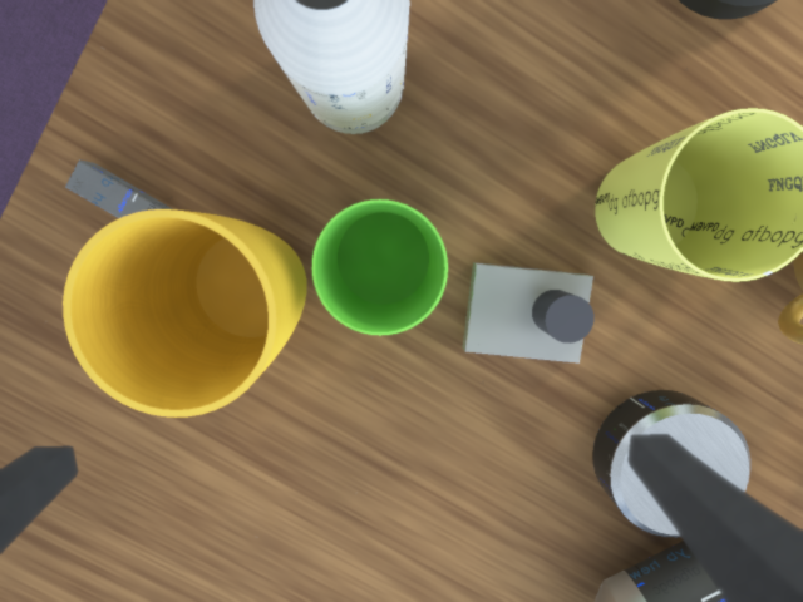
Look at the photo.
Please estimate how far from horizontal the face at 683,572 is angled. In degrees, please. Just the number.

79

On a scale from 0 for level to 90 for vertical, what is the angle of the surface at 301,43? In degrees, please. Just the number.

59

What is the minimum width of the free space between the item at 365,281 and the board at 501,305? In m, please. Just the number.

0.03

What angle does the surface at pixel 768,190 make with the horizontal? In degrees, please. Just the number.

86

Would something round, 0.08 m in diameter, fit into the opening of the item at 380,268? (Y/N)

N

